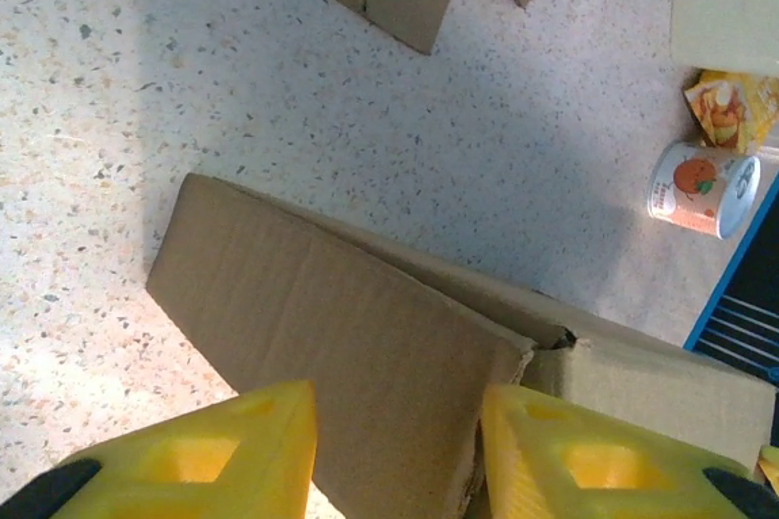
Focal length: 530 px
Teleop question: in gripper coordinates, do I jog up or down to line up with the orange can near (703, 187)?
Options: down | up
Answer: down
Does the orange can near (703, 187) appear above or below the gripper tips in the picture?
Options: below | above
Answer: above
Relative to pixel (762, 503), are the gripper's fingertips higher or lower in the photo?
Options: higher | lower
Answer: higher
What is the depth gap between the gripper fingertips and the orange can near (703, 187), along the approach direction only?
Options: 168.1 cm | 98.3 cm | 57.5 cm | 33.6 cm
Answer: 33.6 cm
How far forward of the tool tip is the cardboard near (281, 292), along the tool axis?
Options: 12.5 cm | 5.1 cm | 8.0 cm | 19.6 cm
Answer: 5.1 cm
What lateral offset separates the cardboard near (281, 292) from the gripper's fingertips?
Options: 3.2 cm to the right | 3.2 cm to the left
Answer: 3.2 cm to the left
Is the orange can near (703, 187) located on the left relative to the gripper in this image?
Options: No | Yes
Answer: No
